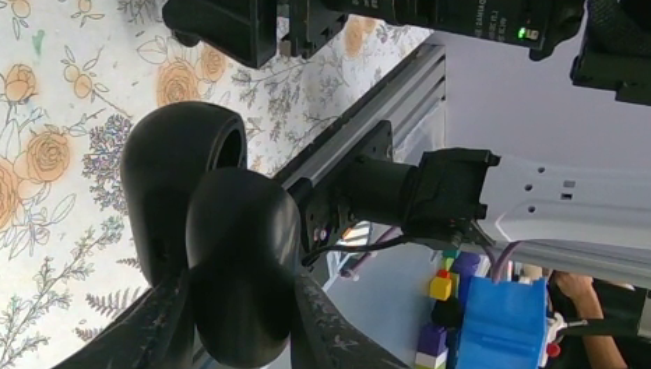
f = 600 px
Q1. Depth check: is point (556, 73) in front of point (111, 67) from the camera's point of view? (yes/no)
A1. no

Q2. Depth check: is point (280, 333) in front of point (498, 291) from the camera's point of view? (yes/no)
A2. yes

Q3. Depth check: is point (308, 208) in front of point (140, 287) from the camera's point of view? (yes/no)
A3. no

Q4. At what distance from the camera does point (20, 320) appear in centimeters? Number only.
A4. 29.2

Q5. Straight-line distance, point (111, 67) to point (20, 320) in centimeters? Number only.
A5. 14.5

